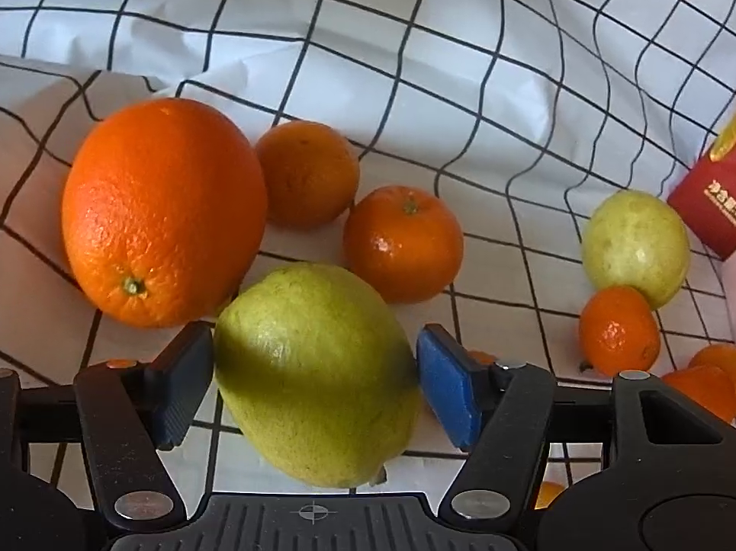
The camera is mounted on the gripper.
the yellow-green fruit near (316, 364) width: 5.1 centimeters
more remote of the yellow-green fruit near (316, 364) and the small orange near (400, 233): the small orange
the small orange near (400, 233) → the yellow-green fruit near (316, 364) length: 8.9 centimeters
